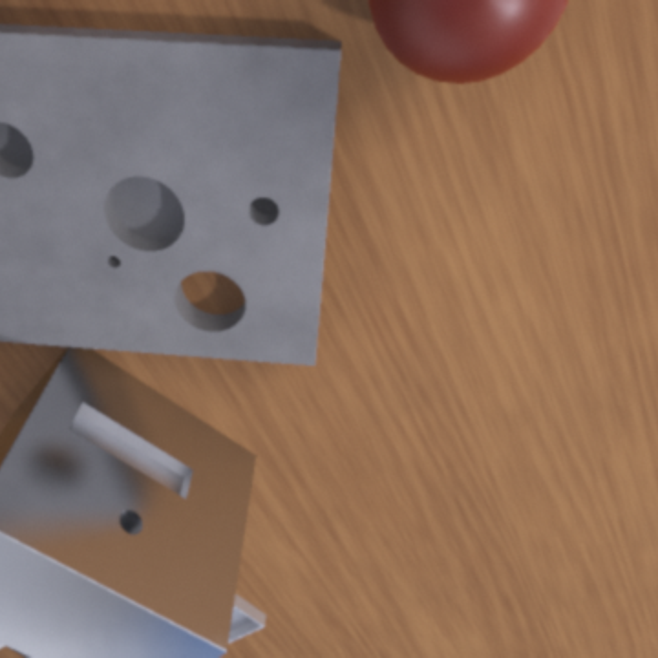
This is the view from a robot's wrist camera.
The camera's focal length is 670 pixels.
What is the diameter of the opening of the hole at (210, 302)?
1.4 inches
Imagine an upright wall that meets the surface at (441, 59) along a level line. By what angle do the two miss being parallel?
47°
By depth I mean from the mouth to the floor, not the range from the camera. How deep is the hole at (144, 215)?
0.5 inches
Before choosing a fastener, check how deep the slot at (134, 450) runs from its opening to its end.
0.3 inches
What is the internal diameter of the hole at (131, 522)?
0.5 inches
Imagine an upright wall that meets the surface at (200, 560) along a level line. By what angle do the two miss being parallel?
0°
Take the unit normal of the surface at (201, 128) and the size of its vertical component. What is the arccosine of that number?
0°
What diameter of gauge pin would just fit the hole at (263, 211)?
0.5 inches
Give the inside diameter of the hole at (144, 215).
1.5 inches
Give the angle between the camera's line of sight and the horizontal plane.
55°
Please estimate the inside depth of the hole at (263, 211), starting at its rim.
0.5 inches
